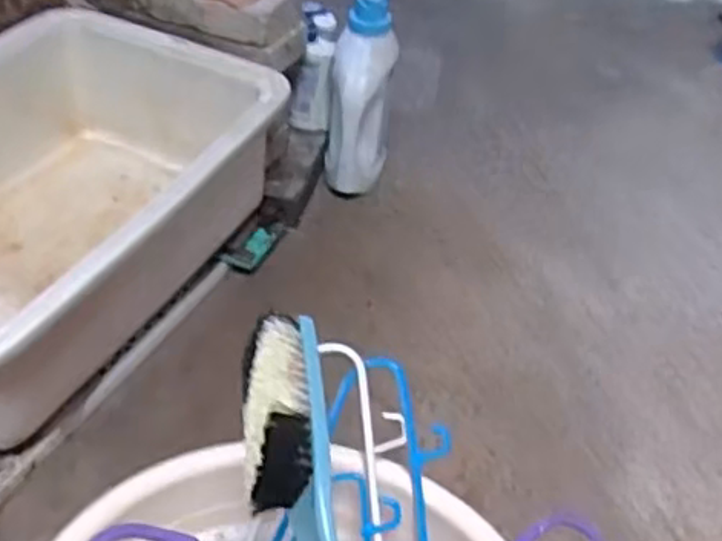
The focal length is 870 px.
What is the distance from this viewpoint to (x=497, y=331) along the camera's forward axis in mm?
1142

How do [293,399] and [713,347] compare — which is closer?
[293,399]

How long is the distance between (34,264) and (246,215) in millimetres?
281

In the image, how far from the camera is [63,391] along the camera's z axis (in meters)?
0.920

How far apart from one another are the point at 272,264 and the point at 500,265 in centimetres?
32.4

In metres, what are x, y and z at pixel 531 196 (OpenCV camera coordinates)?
(0.262, -0.114, 1.371)

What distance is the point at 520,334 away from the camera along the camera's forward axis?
114.0 centimetres

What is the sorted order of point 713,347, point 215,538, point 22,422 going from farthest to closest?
1. point 713,347
2. point 22,422
3. point 215,538

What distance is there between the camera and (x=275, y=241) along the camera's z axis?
1.222 metres

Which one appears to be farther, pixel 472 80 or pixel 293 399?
pixel 472 80

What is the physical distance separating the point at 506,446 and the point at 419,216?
43.6 cm

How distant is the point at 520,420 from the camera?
3.392ft

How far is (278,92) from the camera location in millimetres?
1107

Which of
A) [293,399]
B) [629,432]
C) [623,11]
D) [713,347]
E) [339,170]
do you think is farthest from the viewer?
[623,11]

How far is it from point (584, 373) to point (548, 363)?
46mm

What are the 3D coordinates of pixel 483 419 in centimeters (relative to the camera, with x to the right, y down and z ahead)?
(14.3, 17.4, 103.5)

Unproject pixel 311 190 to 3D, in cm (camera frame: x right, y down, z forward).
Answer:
(-7.4, -11.9, 130.3)

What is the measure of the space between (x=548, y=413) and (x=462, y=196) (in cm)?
43.8

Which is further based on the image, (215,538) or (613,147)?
(613,147)

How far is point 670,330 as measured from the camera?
3.867ft

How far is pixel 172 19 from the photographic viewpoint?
1178mm

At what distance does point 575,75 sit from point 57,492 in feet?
3.850

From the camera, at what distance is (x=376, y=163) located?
1.327 metres
